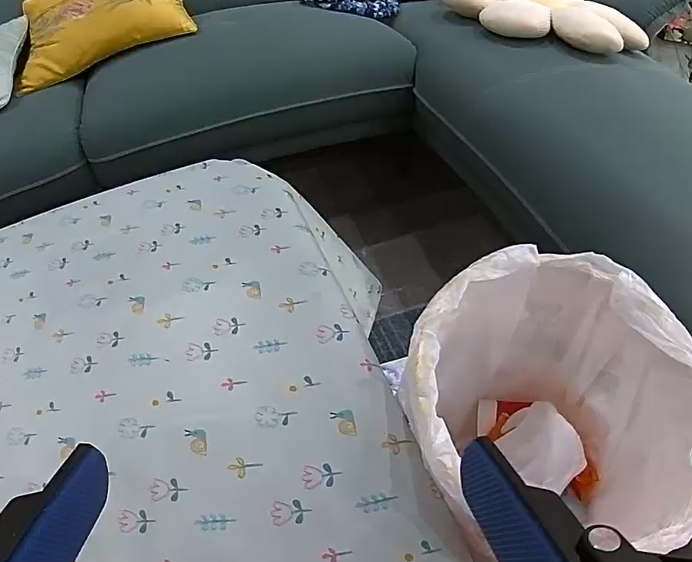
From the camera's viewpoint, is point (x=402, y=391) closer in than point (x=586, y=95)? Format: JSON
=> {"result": true}
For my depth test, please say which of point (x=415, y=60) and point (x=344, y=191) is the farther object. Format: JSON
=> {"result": "point (x=344, y=191)"}
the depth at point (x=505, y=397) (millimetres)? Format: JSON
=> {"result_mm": 469}
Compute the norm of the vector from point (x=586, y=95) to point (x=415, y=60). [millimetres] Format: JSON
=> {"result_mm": 375}
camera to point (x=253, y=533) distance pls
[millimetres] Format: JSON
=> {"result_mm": 246}
